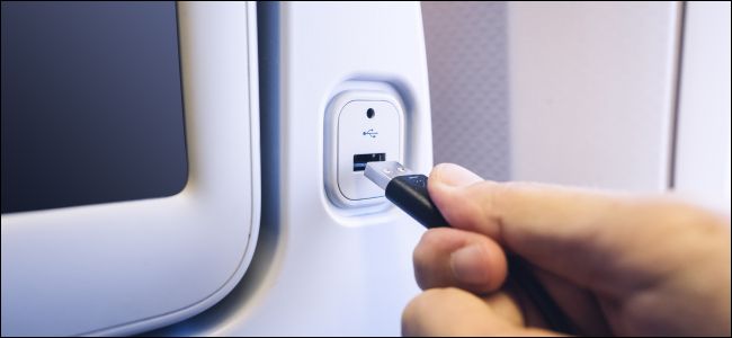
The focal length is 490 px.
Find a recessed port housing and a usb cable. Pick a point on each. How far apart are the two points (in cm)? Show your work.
Recessed port housing: at (360, 142), depth ~ 17.4 cm
Usb cable: at (431, 218), depth ~ 13.3 cm
Offset in the image plane ~ 3.0 cm
Depth offset = 17.4 - 13.3 = 4.1 cm
Total distance = sqrt(offset in the image plane**2 + depth offset**2) = sqrt(3.0**2 + 4.1**2) = 5.1 cm
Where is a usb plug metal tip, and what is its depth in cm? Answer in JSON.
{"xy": [384, 172], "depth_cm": 16.0}
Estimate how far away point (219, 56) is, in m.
0.144
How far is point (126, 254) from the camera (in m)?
0.138
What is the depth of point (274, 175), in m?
0.163
